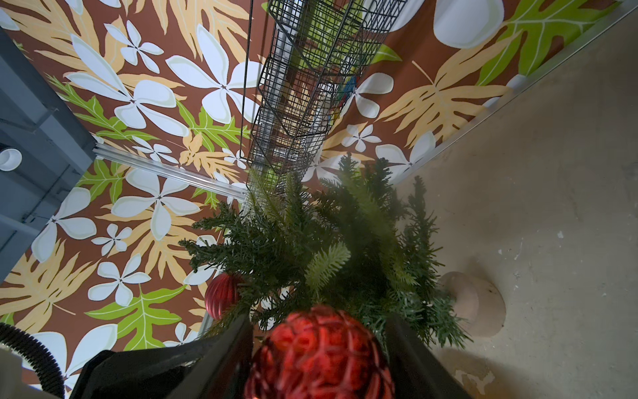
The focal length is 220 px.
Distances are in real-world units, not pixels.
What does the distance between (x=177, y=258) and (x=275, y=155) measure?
0.48m

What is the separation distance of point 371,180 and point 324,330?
0.633 ft

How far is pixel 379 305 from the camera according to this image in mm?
241

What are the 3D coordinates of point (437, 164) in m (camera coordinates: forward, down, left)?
(0.503, -0.072, -0.269)

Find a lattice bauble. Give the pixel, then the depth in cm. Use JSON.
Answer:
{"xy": [319, 356], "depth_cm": 7.1}

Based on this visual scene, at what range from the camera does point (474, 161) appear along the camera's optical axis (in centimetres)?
41.4

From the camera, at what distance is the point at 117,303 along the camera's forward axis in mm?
668

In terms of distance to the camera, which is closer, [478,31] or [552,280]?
[552,280]

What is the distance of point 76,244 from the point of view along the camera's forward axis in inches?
27.02

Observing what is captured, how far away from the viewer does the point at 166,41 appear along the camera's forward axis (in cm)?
42.5

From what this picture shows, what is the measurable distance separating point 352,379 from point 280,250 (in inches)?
7.12

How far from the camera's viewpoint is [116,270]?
69.6 centimetres

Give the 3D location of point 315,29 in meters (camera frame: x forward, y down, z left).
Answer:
(0.371, -0.261, 0.003)

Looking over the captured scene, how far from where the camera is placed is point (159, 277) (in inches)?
28.71

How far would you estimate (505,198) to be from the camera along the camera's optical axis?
13.44 inches

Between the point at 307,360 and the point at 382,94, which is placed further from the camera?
the point at 382,94

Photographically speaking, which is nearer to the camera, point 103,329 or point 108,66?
point 108,66

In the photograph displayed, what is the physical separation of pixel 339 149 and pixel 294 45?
292 mm
